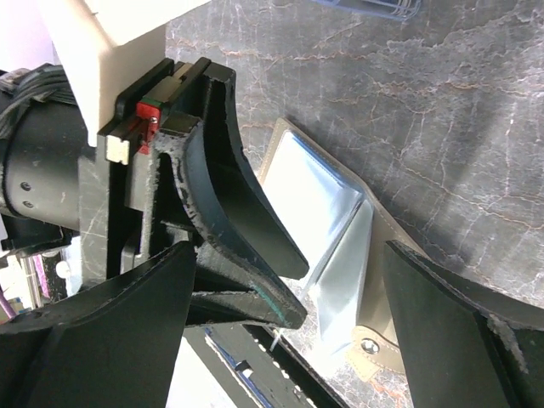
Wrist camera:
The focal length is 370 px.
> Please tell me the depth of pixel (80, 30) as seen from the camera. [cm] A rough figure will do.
Approximately 10 cm
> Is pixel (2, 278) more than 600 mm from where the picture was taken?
Yes
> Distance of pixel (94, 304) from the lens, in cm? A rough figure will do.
Approximately 8 cm
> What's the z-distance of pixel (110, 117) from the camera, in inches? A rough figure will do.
Approximately 5 in
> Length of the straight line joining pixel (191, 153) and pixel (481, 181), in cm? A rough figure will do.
Approximately 14 cm
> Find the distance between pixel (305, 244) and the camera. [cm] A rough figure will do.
Approximately 27 cm
